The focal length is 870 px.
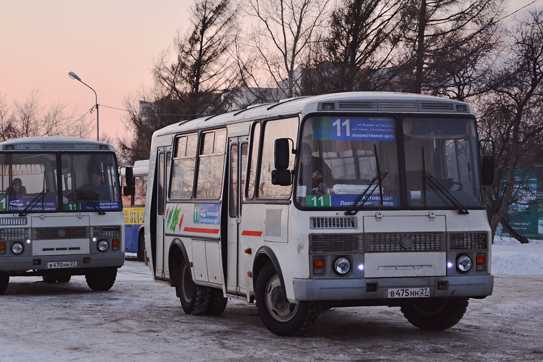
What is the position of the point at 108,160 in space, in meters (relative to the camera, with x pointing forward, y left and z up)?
(16.68, 3.11, 0.40)

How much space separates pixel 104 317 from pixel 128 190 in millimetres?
4605

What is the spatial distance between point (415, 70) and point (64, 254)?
56.5 feet

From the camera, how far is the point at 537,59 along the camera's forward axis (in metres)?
31.6

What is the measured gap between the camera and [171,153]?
1393 centimetres

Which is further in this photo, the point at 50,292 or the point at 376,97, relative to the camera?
the point at 50,292

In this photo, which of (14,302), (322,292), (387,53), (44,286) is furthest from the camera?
(387,53)

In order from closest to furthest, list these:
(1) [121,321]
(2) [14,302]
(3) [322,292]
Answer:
1. (3) [322,292]
2. (1) [121,321]
3. (2) [14,302]

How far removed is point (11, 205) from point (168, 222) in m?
3.75

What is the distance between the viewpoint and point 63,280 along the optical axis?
64.5ft

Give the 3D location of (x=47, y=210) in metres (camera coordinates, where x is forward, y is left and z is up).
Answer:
(15.91, 4.08, -0.54)

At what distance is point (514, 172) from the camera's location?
1298 inches

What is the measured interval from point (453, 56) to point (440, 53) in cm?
59

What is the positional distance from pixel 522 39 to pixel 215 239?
23118 millimetres

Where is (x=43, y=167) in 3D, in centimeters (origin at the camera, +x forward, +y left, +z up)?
(1613, 422, 26)

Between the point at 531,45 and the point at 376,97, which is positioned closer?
the point at 376,97

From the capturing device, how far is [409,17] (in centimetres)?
3018

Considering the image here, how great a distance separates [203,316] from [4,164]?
5613 millimetres

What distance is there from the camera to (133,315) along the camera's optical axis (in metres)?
12.7

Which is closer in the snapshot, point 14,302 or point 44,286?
point 14,302

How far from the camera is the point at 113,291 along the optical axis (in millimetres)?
16982

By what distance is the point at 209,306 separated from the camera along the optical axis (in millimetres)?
12791

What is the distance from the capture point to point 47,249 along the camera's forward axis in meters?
15.8
